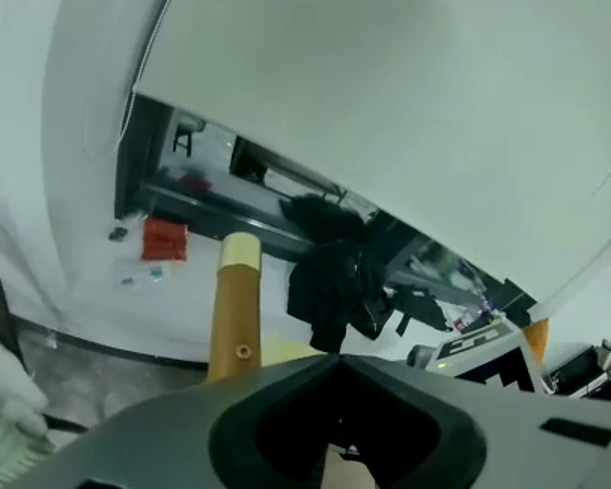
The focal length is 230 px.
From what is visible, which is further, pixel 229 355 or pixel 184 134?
pixel 184 134

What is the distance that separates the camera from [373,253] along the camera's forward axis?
78.7 centimetres

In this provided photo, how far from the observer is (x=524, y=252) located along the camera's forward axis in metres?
0.849

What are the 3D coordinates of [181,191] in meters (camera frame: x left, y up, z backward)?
(0.403, 0.169, -0.693)

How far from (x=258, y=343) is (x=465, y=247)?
2.879 feet

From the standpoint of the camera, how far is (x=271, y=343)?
185mm

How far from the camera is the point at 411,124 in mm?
425

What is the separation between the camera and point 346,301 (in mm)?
683

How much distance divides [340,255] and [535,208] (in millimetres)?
824

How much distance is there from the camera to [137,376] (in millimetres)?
364

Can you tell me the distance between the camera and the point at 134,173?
530 mm

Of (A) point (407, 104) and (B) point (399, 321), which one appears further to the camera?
(B) point (399, 321)

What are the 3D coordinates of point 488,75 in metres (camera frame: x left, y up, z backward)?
(-0.398, 0.388, -0.343)

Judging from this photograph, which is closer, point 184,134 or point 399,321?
point 399,321

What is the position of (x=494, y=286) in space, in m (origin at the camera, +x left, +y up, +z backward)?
(-1.739, -0.397, -1.670)

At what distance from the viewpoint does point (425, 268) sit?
1.394 metres

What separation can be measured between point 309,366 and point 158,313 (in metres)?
0.502

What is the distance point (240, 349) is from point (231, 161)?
4.405 feet

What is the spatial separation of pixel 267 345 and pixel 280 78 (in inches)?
16.40

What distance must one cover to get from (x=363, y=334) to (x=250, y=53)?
0.814m

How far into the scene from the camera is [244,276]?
0.440 ft

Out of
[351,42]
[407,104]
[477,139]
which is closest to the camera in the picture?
[351,42]

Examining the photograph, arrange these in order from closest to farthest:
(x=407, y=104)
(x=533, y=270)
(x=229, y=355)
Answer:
(x=229, y=355), (x=407, y=104), (x=533, y=270)
